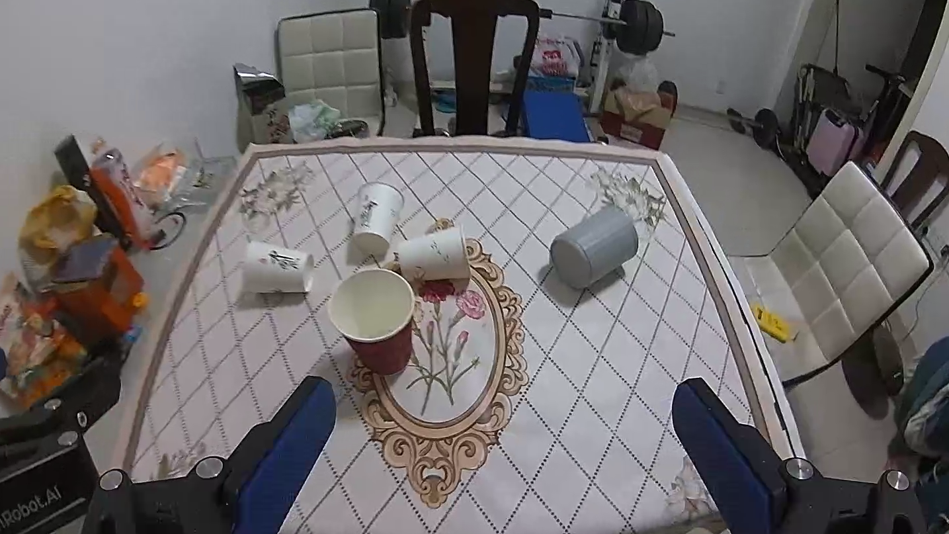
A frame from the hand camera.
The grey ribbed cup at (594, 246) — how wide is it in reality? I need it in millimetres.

80

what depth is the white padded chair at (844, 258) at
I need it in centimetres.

78.6

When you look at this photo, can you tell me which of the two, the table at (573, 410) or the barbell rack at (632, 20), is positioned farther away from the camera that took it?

barbell rack

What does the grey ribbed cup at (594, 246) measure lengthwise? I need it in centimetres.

12.9

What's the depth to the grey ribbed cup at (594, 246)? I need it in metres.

0.508

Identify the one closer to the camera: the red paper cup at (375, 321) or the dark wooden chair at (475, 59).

red paper cup

